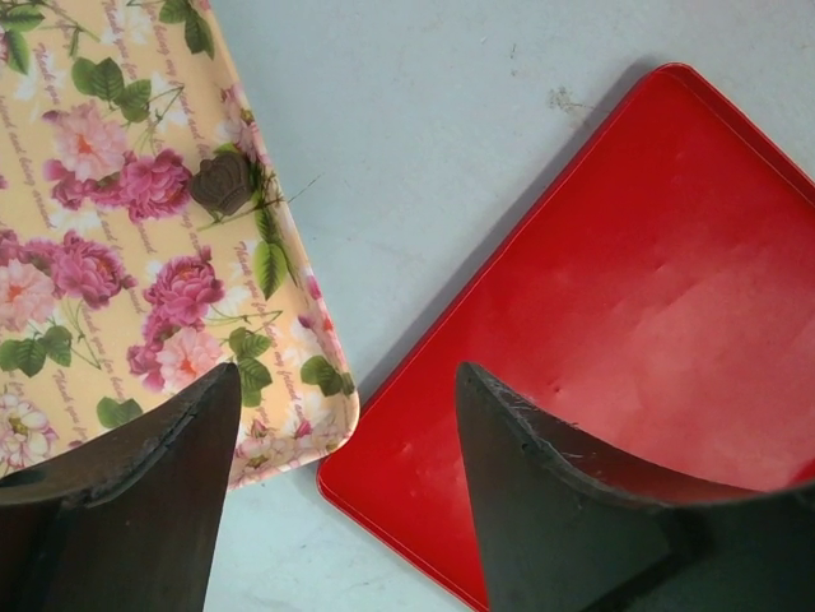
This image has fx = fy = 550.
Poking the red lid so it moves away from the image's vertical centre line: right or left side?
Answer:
left
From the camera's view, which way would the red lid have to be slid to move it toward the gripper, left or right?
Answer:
left
